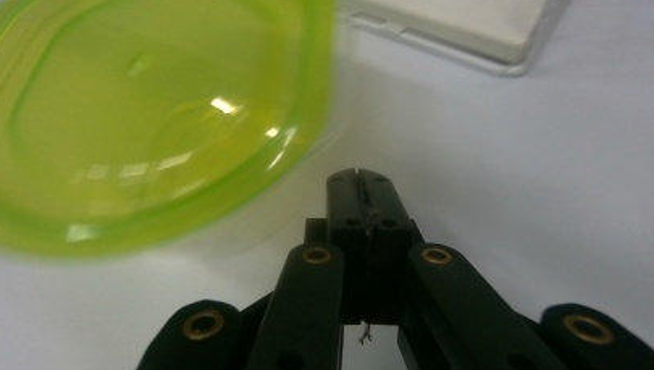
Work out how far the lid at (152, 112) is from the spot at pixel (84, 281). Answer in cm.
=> 7.5 centimetres
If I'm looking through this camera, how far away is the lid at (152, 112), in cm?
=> 15.6 centimetres
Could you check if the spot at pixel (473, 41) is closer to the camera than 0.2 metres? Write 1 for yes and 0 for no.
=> 1
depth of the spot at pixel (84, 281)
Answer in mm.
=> 127 millimetres
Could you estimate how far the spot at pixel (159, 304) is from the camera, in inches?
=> 4.8 inches
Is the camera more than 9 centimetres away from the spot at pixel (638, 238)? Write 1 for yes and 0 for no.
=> 1
